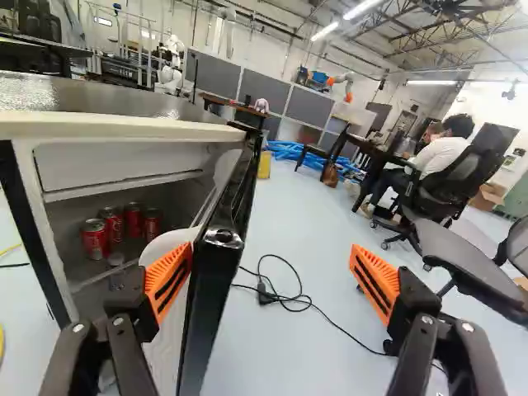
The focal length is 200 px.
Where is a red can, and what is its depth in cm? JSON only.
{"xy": [94, 227], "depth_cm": 49.2}
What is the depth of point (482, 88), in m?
5.090
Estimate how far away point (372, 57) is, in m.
6.655
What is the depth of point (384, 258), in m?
1.742
